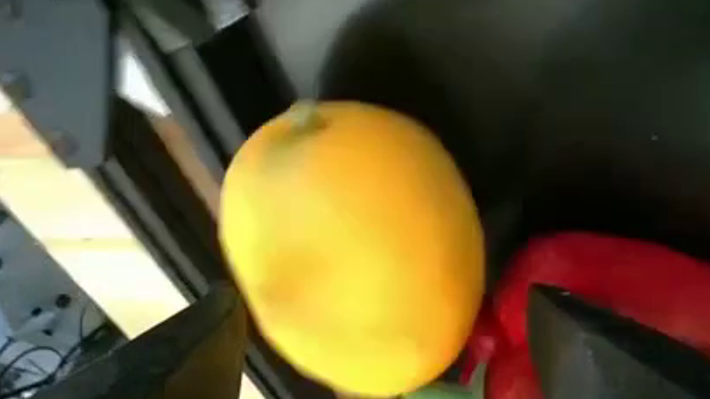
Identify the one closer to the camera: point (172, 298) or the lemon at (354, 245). The lemon at (354, 245).
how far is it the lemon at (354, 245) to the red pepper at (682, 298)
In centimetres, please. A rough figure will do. 7 cm.
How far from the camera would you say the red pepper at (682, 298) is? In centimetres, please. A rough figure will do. 12 cm.
